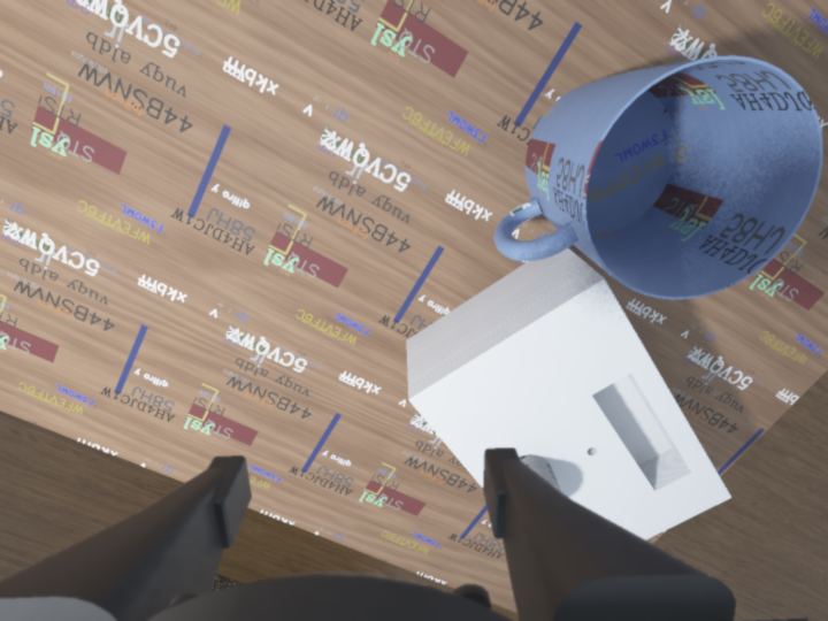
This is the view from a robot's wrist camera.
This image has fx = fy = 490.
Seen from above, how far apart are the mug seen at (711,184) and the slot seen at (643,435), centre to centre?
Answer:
Roughly 15.2cm
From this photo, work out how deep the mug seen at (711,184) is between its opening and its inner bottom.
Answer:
Roughly 10.7cm
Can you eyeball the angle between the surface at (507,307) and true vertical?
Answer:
Roughly 0°
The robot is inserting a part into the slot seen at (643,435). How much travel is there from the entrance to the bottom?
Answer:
Roughly 2.4cm
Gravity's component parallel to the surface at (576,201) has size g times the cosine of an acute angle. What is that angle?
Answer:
Roughly 0°
